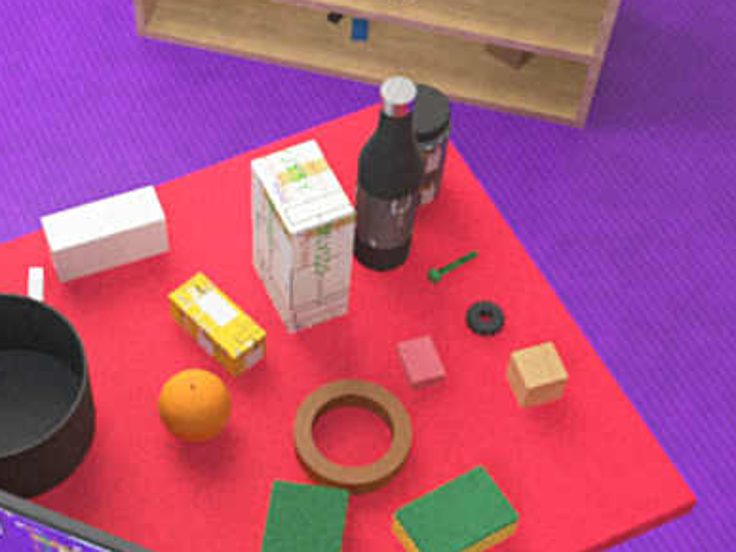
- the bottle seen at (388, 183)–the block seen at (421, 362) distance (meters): 0.17
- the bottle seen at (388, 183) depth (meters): 1.30
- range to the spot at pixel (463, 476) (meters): 1.25
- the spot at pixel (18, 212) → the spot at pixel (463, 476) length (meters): 1.35
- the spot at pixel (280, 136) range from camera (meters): 2.50
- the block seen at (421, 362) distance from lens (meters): 1.34
